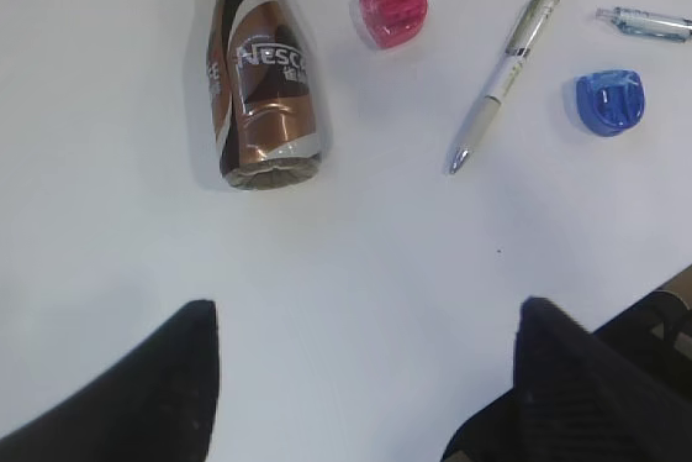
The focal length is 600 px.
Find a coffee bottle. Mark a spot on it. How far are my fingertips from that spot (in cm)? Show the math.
Where the fingertips would meet: at (368, 342), depth ~ 12.0 cm
Coffee bottle: at (262, 104), depth ~ 32.7 cm
Forward = object depth - fingertip depth = 32.7 - 12.0 = 20.7 cm
Right of the fingertips ~ -5.4 cm
Down from the fingertips ~ -7.4 cm
Straight-line distance = sqrt(forward**2 + right**2 + down**2) = sqrt(20.7**2 + (-5.4)**2 + (-7.4)**2) = 22.6 cm
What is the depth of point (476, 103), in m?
0.391
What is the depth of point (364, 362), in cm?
36.0
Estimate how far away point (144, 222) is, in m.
0.371
